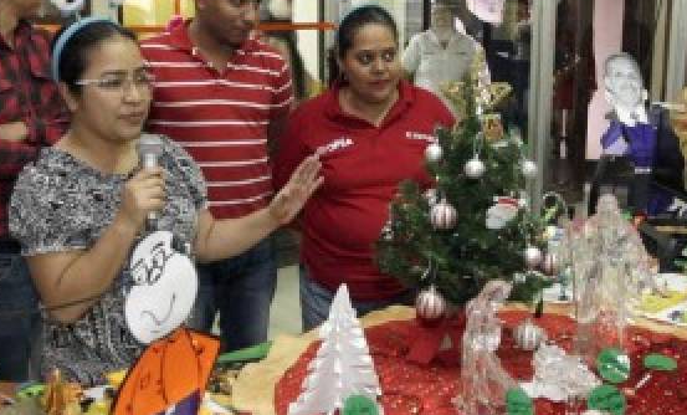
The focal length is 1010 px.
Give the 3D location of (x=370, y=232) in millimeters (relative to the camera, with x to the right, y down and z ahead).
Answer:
(65, 61, 2373)

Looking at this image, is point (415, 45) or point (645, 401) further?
point (415, 45)

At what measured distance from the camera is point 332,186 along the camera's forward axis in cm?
244

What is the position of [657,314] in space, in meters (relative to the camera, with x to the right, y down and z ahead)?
(0.78, 0.26, 2.45)

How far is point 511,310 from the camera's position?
240cm

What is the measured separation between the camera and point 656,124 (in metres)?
3.67

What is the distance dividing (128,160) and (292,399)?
1.73ft

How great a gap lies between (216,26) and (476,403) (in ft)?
4.26

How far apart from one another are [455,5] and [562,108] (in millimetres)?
1073

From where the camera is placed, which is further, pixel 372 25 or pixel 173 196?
pixel 372 25

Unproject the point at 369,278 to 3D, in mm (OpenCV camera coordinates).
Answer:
(64, 173, 2429)

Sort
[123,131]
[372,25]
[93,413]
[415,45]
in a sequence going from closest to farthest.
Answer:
[93,413]
[123,131]
[372,25]
[415,45]

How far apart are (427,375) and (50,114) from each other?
130 centimetres

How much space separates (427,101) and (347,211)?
37cm

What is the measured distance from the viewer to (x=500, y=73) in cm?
549

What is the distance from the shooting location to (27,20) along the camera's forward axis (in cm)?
274

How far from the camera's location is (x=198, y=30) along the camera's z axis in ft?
8.73

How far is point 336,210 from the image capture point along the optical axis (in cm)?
242

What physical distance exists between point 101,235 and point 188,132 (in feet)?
2.71

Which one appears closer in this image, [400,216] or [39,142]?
[400,216]

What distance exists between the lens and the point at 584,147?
19.8ft

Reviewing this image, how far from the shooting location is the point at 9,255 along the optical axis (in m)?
2.50

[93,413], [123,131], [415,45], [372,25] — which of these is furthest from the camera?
[415,45]
